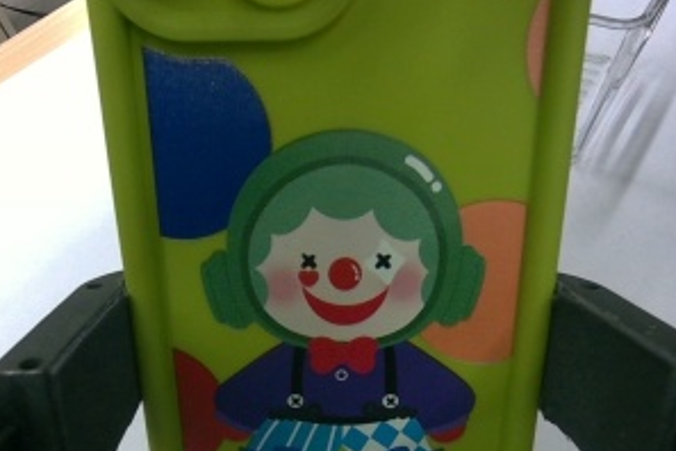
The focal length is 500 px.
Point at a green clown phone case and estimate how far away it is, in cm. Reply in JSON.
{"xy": [342, 119], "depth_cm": 7.3}
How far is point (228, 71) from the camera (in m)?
0.071
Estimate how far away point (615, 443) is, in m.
0.072
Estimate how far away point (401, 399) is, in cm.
8.7
